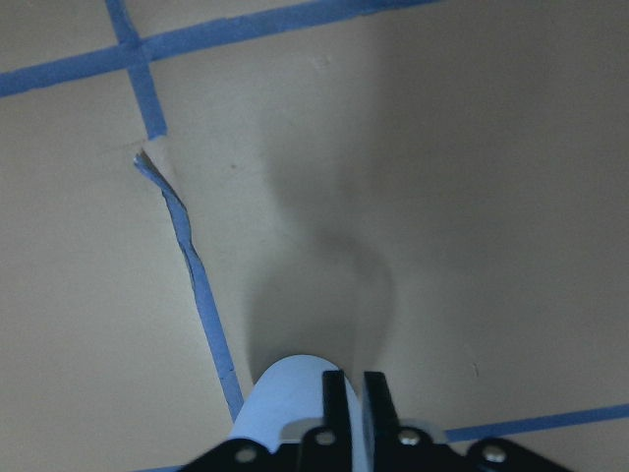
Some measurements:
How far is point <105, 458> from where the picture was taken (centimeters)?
It's 28.4 cm away.
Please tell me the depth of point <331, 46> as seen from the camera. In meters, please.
Point <331, 46> sits about 0.201 m away.
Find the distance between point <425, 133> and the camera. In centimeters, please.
About 21.4 cm from the camera.
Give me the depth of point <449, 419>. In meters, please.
It's roughly 0.270 m from the lens.
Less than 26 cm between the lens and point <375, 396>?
yes
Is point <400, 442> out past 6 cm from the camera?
yes
